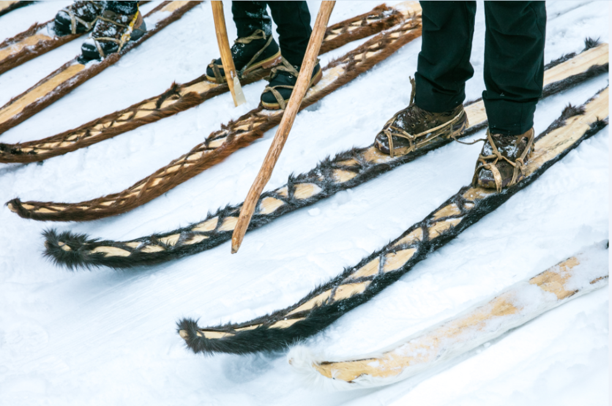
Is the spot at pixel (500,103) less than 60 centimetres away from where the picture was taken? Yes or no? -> no
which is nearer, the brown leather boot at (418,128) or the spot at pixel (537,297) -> the spot at pixel (537,297)
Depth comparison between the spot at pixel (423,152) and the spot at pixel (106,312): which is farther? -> the spot at pixel (423,152)
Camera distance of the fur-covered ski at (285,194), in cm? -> 149 centimetres
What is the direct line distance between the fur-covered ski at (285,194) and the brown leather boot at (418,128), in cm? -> 43 centimetres
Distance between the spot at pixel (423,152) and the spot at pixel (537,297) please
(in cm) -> 57 centimetres
